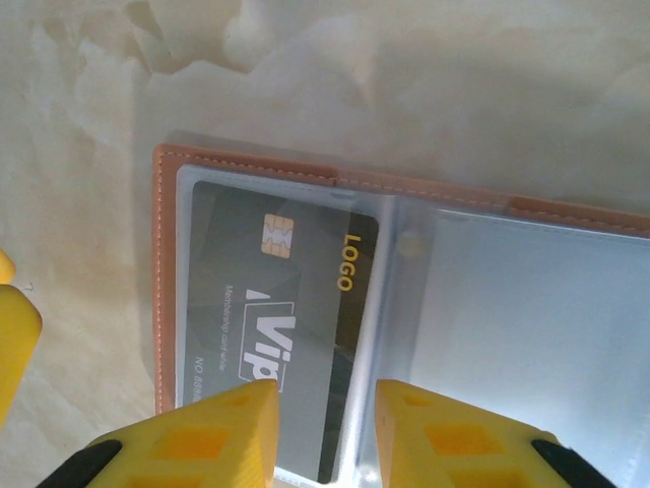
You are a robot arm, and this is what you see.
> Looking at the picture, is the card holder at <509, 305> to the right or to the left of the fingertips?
right
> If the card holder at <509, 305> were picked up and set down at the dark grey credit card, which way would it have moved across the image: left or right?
left
